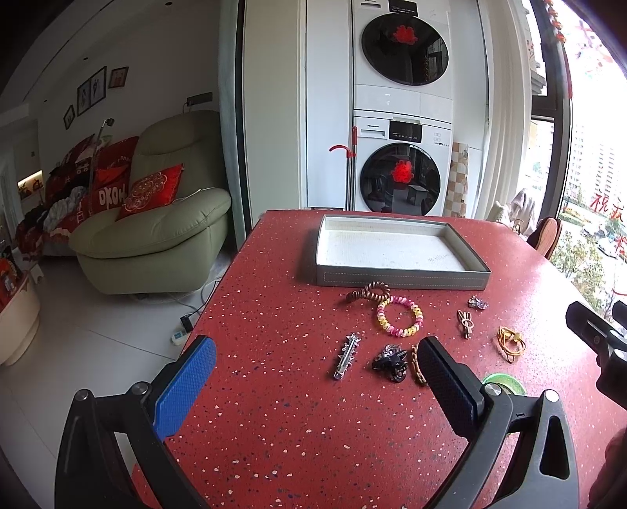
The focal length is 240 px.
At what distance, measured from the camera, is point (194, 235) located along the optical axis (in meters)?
0.90

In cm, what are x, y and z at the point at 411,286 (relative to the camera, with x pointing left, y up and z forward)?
(-14.5, -2.8, 34.8)

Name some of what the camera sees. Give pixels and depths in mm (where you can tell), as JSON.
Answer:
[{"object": "silver barrette", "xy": [347, 354], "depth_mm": 245}, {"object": "pink-yellow bracelet", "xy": [400, 316]}, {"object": "green armchair", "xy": [157, 219], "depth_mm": 881}, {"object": "empty grey tray", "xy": [400, 279], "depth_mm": 343}, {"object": "brown spiral tie", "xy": [368, 295]}, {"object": "red table", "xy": [274, 431], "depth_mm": 180}]

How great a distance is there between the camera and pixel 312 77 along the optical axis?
104.1cm

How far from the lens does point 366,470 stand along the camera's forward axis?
0.14 metres

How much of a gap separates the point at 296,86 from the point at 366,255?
893 millimetres

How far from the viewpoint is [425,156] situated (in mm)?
1197

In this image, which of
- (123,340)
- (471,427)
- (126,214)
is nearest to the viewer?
(471,427)

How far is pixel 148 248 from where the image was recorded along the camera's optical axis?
882 millimetres

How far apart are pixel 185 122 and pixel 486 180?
194.6 centimetres

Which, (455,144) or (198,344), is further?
(455,144)

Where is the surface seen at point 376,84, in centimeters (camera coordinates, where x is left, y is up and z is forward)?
(-33.1, 100.1, 101.2)

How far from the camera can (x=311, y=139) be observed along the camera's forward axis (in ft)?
4.11

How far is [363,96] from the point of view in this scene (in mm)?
1061

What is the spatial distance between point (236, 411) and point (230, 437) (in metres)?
0.03

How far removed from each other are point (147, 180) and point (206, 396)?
4.778ft

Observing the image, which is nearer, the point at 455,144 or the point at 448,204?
the point at 455,144

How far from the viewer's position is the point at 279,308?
0.33 m
